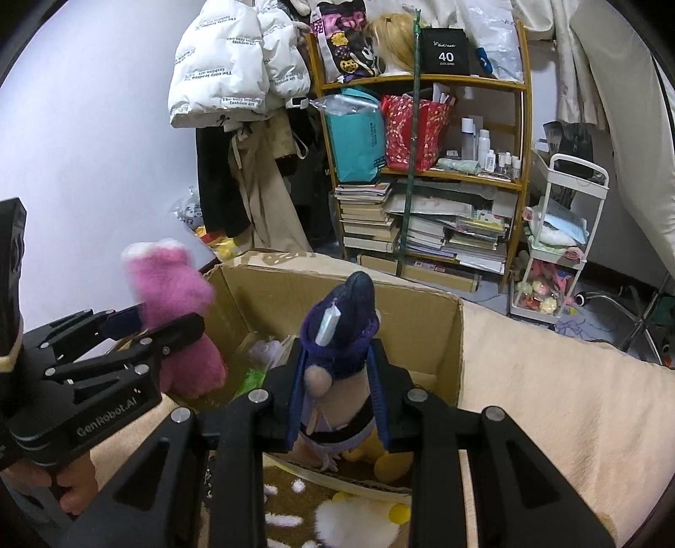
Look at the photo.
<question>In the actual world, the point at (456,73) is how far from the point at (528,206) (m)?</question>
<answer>Estimated: 0.477 m.</answer>
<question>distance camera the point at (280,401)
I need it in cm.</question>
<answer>Depth: 7.6 cm.</answer>
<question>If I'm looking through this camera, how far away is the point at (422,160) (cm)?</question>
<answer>Depth: 73.0 cm.</answer>
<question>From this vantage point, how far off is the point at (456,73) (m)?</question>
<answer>0.514 m from the camera.</answer>
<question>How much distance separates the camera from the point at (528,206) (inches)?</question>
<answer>I'd say 25.8 in.</answer>
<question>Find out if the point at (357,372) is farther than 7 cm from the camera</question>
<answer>Yes</answer>
